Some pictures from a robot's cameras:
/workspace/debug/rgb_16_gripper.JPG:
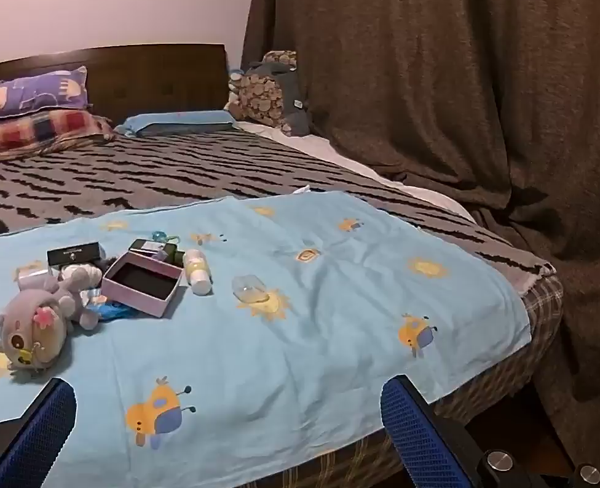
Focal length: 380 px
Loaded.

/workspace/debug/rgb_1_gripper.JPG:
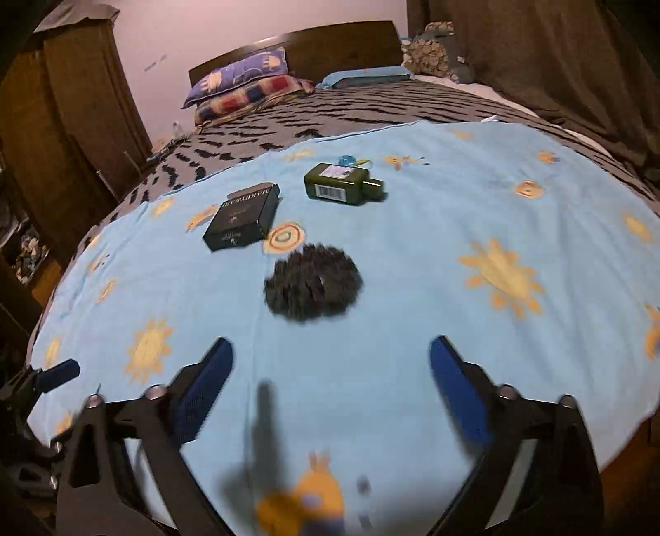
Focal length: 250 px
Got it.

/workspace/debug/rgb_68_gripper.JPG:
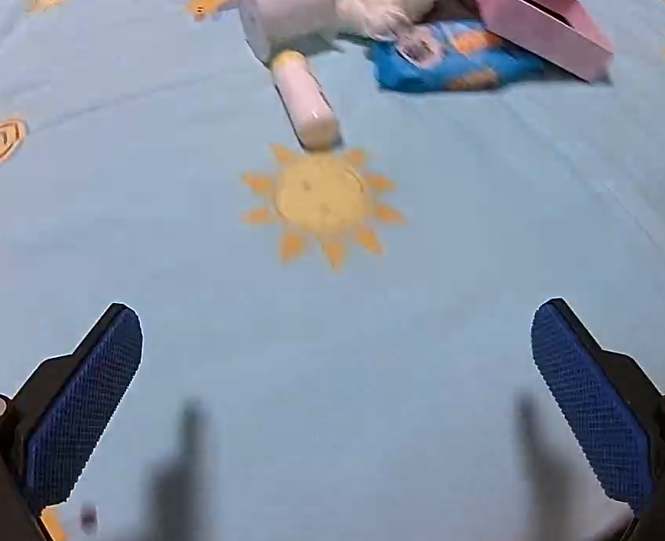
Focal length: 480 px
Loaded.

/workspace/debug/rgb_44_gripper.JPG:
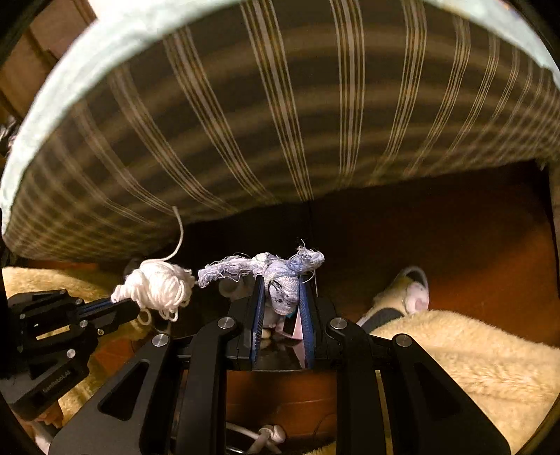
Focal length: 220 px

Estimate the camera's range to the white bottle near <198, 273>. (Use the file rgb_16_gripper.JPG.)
44.3 centimetres
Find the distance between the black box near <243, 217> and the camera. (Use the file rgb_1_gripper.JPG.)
24.7 centimetres
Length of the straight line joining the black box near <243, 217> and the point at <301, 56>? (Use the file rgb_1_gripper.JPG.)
166.6 centimetres
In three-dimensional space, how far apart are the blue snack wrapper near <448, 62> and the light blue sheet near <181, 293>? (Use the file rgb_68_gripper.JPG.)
17.8 centimetres
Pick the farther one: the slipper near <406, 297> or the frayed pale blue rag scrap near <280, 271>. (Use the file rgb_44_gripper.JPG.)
the slipper
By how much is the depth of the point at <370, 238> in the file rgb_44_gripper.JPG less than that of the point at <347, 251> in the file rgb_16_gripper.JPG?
16.1 centimetres
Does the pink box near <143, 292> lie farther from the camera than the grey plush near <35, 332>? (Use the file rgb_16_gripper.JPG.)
yes
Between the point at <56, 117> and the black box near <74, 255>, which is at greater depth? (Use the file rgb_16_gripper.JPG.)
the point at <56, 117>
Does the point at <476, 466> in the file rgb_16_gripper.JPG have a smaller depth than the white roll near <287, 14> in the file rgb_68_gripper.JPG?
yes
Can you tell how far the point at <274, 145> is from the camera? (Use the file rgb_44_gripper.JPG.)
13.1 centimetres
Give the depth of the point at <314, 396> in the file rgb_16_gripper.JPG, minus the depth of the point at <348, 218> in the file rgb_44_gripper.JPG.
-14.2 centimetres
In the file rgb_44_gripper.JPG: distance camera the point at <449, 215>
41.8 centimetres
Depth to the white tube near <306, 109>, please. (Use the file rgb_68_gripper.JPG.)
20.8 centimetres
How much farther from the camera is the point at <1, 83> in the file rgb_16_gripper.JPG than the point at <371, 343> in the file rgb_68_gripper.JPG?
105.4 centimetres
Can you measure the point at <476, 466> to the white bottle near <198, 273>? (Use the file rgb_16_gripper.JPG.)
40.9 centimetres
